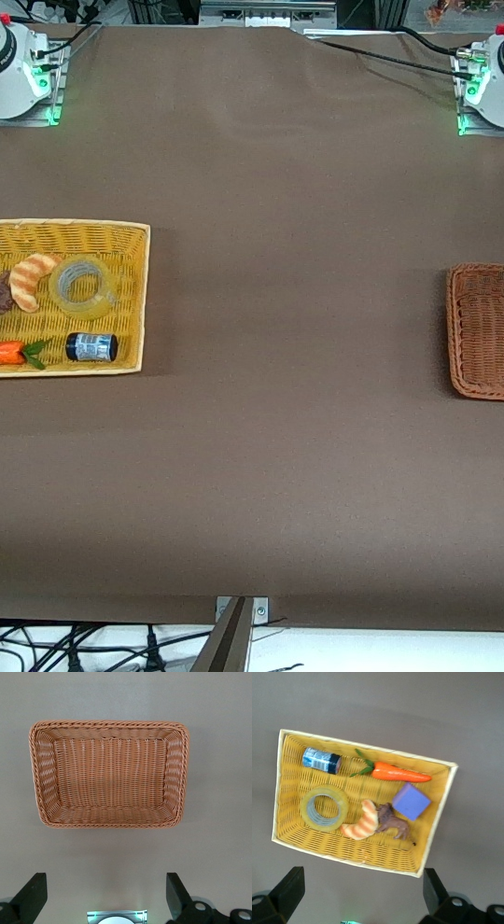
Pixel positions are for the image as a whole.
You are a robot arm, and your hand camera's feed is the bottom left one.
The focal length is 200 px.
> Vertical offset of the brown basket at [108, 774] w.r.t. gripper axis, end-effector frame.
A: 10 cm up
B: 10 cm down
A
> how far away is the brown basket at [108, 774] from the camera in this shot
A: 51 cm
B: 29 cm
A
